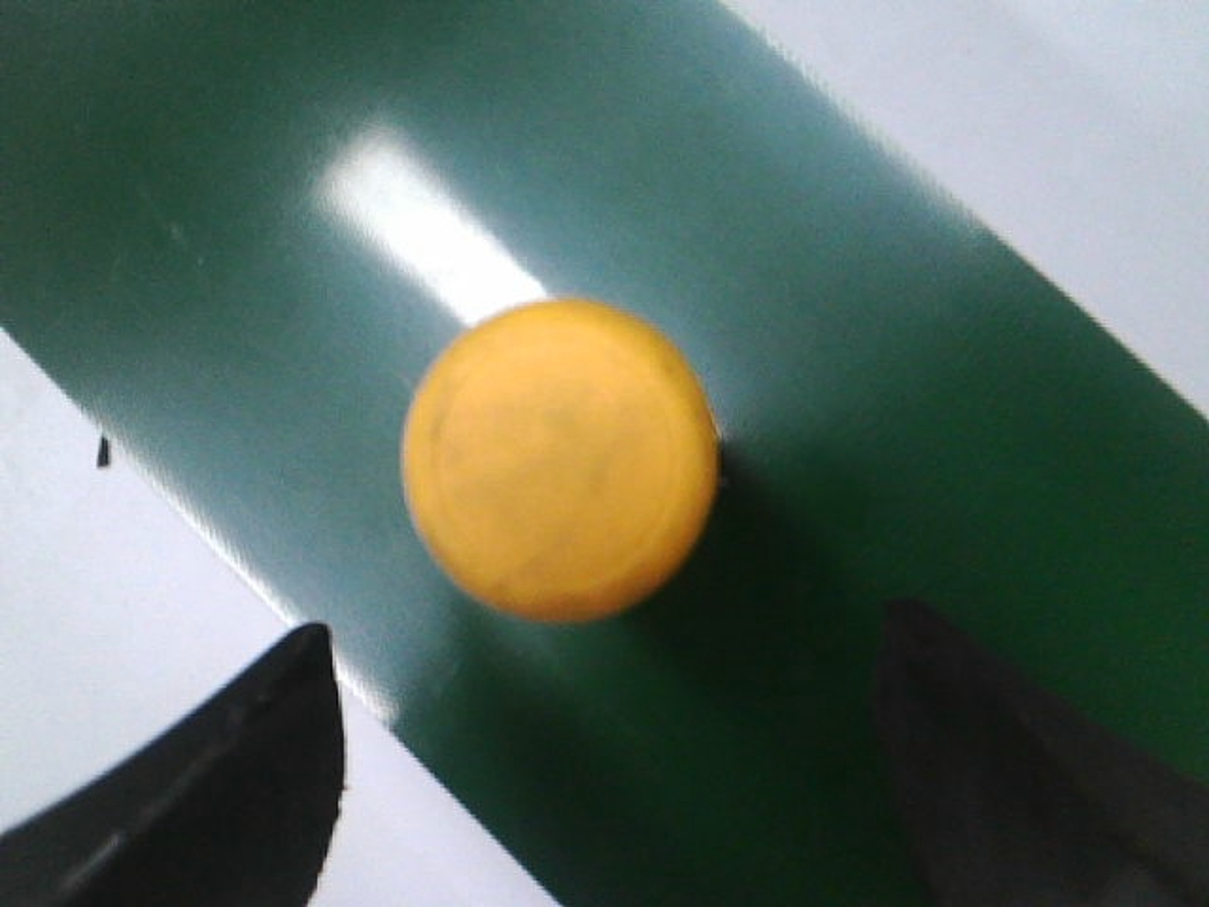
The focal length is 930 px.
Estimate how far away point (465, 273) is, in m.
0.19
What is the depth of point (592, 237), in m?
0.19
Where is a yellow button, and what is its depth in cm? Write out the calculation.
Pixel: (560, 439)
Edges: (559, 301), (559, 618)
Size in pixels = 618 - 301 = 317 px
True size ≈ 4.0 cm
Distance = focal length × true size / size in pixels = 930 × 4.0 / 317 = 11.7 cm
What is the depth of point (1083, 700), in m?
0.17
